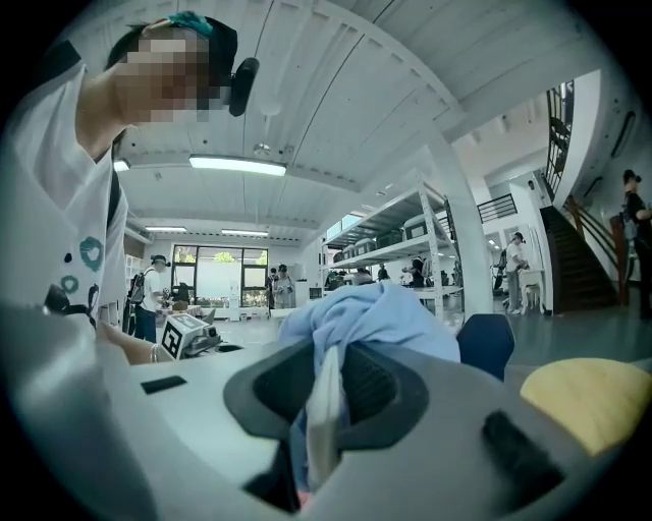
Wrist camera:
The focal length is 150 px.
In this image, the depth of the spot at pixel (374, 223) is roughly 1.8 m.
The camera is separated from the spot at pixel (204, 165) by 1.4 m.
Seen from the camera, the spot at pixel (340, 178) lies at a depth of 2.5 m.
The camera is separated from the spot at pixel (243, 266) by 4.9 m.
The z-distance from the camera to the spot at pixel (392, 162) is 1.9 m.
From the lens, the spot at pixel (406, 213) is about 1.5 m away.
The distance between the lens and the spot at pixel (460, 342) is 0.8 m.
